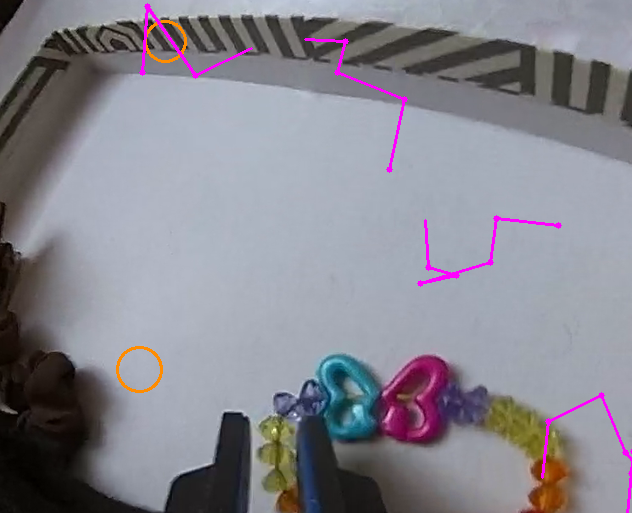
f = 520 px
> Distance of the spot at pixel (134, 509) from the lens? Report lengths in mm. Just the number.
125
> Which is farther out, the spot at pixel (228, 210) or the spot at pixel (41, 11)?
spot at pixel (41, 11)
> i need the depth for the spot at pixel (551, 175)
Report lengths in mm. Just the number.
139
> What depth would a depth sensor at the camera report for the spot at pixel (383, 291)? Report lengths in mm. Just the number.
143
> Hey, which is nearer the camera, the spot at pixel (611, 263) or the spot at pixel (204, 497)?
spot at pixel (204, 497)
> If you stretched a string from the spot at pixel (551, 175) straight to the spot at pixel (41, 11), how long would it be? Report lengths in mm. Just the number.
337
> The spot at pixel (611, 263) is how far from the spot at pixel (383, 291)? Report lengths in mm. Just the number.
65
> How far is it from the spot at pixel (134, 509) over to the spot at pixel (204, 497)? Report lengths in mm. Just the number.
55
